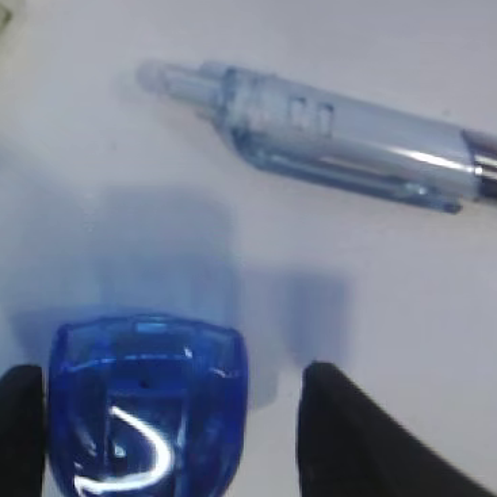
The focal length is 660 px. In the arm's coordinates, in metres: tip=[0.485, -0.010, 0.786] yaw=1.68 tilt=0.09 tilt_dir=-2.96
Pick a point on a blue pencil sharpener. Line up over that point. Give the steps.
Blue pencil sharpener: pixel (145, 419)
Spot straight below the gripper: (173, 412)
Gap right in the image ≈ -0.005 m
Gap up in the image ≈ 0.000 m
Image right, in the arm's axes = (cos(yaw), sin(yaw)) = (cos(1.68), sin(1.68)) = (-0.109, 0.994)
Image up, in the arm's axes = (-sin(yaw), cos(yaw)) = (-0.994, -0.109)
Move = gap right · image right + gap up · image up = -0.005 · (-0.109, 0.994) + 0.000 · (-0.994, -0.109) = (0.001, -0.005) m
Target = tip + move = (0.485, -0.010) + (0.001, -0.005) = (0.486, -0.015) m
Length of the move = √(0.001² + (-0.005)²) = 0.005 m
Lined up to begin with (within 0.02 m)? 0.005 < 0.02, so yes
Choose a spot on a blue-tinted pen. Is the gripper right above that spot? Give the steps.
Blue-tinted pen: pixel (364, 157)
Spot straight below the gripper: (173, 412)
Gap right in the image ≈ 0.032 m
Gap up in the image ≈ 0.046 m
Image right, in the arm's axes = (cos(yaw), sin(yaw)) = (cos(1.68), sin(1.68)) = (-0.109, 0.994)
Image up, in the arm's axes = (-sin(yaw), cos(yaw)) = (-0.994, -0.109)
Move = gap right · image right + gap up · image up = 0.032 · (-0.109, 0.994) + 0.046 · (-0.994, -0.109) = (-0.049, 0.027) m
Target = tip + move = (0.485, -0.010) + (-0.049, 0.027) = (0.436, 0.017) m
Length of the move = √((-0.049)² + 0.027²) = 0.056 m
Lined up (within 0.02 m)? 0.056 ≥ 0.02, so no
